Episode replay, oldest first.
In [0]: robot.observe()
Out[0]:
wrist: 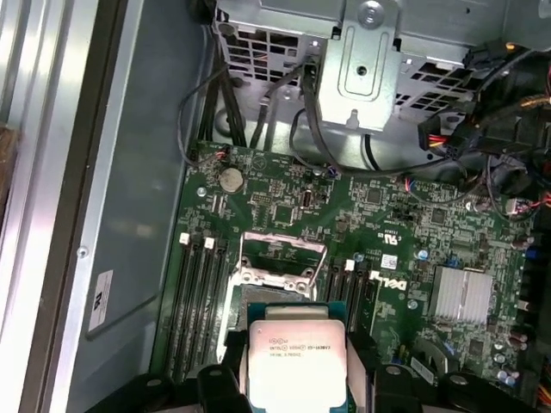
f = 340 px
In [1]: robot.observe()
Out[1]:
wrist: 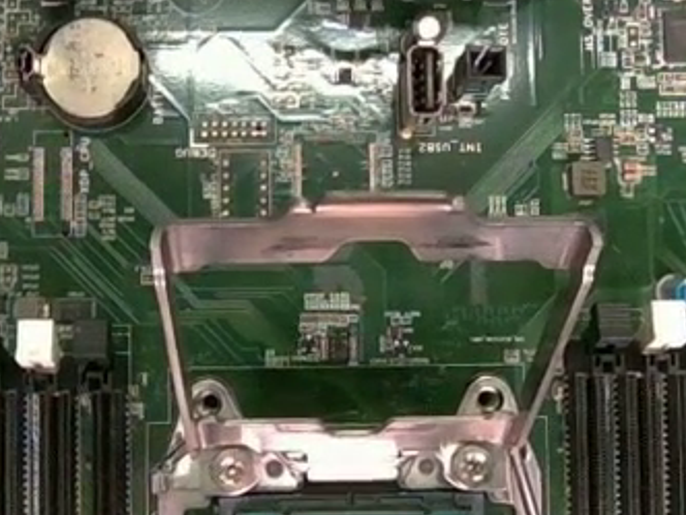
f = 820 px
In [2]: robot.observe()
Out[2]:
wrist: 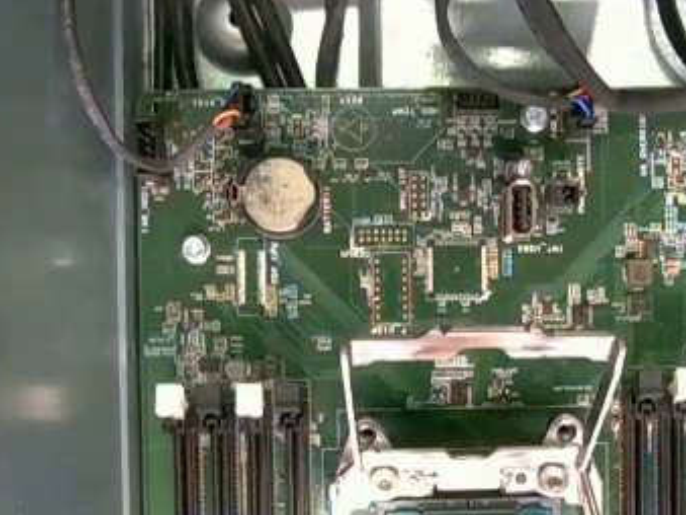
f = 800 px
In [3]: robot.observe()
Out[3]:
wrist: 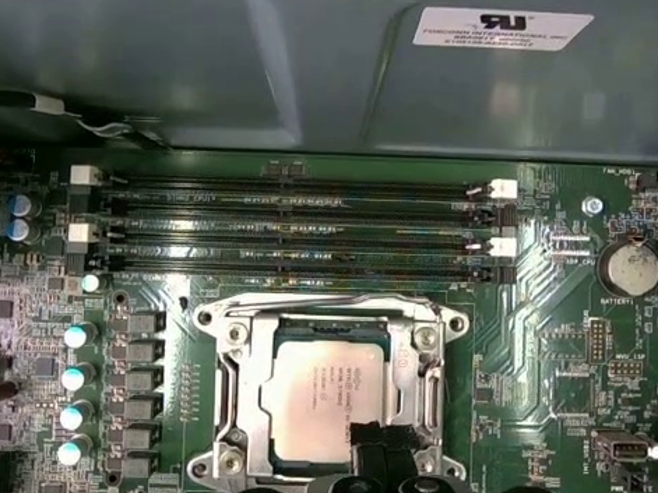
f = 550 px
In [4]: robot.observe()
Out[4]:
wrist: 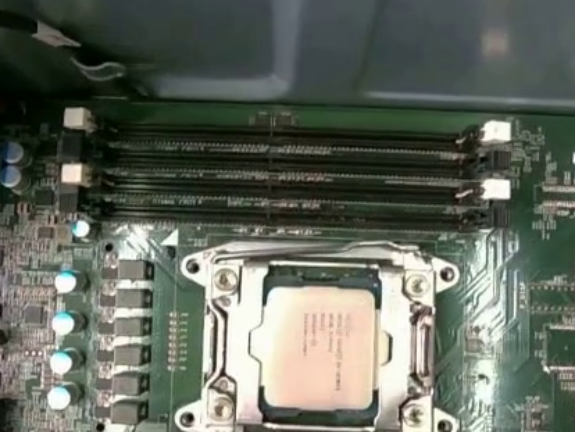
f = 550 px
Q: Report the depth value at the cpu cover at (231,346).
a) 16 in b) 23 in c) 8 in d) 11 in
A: c)
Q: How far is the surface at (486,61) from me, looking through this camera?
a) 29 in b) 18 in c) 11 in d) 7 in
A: d)
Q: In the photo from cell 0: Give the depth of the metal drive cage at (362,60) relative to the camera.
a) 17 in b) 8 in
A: b)
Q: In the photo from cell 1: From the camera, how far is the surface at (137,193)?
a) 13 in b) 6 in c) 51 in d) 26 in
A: b)
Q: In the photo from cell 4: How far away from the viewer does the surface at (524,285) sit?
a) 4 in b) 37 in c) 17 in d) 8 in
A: d)
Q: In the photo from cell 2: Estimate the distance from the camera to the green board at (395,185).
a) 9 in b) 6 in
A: a)
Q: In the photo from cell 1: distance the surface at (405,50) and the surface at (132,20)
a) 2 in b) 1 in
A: a)
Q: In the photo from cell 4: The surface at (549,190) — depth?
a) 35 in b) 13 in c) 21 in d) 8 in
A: d)
